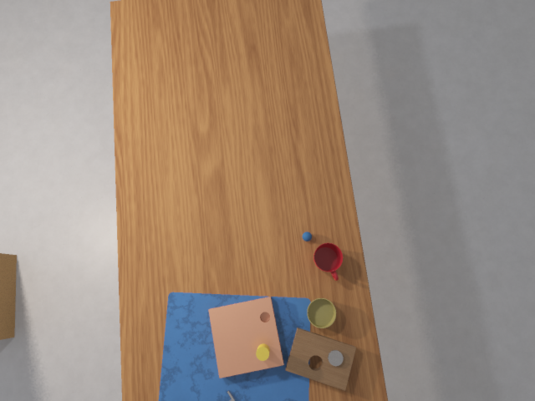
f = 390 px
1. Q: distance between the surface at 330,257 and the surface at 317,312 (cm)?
15.9
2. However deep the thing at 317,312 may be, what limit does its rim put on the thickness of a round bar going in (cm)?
7.6
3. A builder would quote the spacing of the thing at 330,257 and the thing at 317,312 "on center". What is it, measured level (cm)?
15.2
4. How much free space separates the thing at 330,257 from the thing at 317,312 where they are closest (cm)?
5.7
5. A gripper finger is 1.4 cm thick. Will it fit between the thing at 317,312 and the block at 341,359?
Yes
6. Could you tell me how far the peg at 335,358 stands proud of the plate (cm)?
0.8
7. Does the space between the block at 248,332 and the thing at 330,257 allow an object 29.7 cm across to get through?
No
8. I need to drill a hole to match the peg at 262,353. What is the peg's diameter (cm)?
3.5
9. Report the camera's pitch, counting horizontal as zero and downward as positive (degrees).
78
